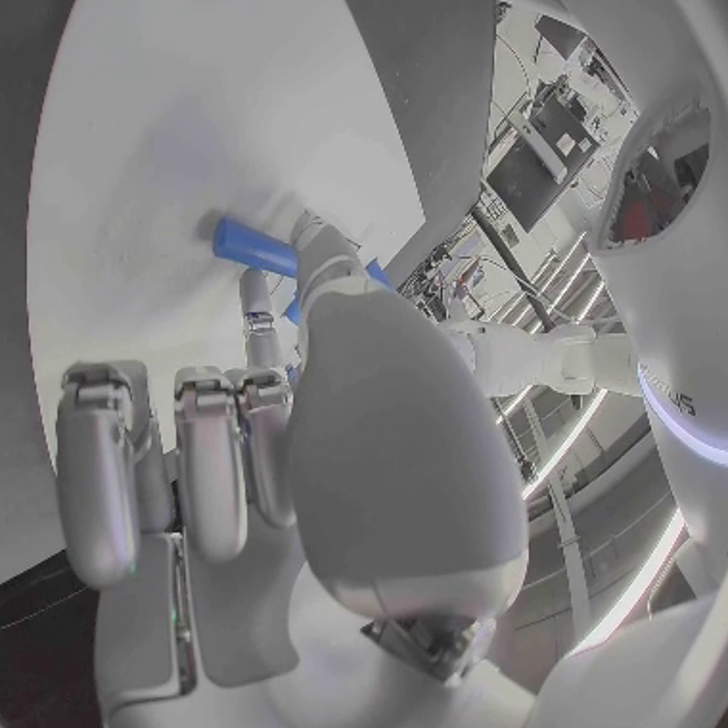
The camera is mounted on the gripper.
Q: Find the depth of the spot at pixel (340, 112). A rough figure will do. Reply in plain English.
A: Around 0.10 meters.
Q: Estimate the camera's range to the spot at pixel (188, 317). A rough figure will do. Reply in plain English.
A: Somewhere near 0.13 meters.
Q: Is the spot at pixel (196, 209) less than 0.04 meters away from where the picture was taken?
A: No
